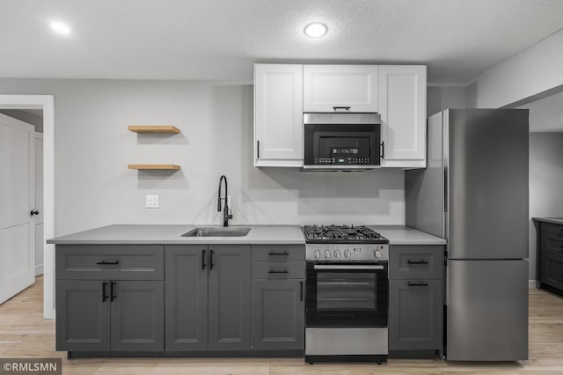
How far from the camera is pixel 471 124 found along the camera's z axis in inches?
91.0

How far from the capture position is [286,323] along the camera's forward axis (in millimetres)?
2365

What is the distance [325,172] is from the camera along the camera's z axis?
3.12 metres

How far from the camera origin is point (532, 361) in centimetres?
242

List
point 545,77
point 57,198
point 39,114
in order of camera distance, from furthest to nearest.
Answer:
point 39,114 → point 57,198 → point 545,77

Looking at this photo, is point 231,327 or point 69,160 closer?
point 231,327

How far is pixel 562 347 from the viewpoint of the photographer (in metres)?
2.62

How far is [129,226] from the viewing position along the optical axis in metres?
3.03

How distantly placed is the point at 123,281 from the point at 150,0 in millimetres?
1851

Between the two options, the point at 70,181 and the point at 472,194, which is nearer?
the point at 472,194

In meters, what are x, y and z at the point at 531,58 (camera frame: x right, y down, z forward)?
(1.85, -0.95, 2.39)

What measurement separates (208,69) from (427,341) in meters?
2.79

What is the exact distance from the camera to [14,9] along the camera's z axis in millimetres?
1916

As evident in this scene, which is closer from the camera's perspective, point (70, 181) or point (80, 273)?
point (80, 273)

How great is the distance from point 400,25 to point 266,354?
248 cm

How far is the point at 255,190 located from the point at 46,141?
203cm

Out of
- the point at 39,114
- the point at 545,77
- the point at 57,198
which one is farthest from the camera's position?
the point at 39,114

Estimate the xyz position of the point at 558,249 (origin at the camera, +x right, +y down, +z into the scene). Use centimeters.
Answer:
(334, 75, 391)

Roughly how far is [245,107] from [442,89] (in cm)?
194

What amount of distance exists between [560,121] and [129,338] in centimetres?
492

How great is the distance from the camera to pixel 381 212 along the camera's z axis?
3139 mm

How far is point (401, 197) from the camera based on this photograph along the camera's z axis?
313 cm

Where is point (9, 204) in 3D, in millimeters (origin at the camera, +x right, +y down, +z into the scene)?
(-3078, 194, 3666)
